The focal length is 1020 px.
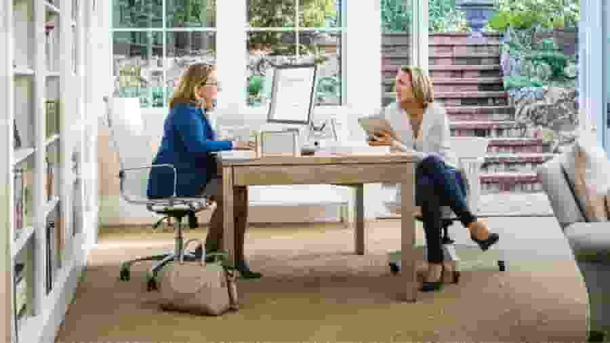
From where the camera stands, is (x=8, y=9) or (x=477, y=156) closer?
(x=8, y=9)

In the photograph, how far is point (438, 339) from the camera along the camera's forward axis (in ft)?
12.9

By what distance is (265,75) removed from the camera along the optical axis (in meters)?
7.52

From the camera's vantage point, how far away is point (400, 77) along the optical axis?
5.44m

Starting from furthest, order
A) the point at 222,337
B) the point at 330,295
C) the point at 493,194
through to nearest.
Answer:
the point at 493,194 > the point at 330,295 > the point at 222,337

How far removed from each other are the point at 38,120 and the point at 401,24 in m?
4.57

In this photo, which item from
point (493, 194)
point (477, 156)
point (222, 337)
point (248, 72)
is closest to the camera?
point (222, 337)

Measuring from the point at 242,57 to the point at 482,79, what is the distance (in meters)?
4.17

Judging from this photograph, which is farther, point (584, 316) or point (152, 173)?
point (152, 173)

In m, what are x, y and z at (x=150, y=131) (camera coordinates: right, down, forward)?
(-1.10, -0.28, 7.32)

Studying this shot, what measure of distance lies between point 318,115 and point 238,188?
2164 mm

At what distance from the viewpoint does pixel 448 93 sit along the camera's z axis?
1044cm

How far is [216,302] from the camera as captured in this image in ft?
14.3

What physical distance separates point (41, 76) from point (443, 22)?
7.14 metres

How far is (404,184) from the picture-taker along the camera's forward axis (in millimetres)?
4645

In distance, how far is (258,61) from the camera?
24.7 feet

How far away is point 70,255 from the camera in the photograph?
4949 millimetres

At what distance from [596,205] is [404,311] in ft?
3.53

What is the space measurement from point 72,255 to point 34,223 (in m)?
1.31

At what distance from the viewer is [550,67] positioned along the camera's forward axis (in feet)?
34.6

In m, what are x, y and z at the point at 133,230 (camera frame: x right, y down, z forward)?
(-1.21, 0.41, 7.23)

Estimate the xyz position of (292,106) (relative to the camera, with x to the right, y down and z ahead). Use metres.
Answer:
(-0.06, -0.32, 5.13)

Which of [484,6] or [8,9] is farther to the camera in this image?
[484,6]
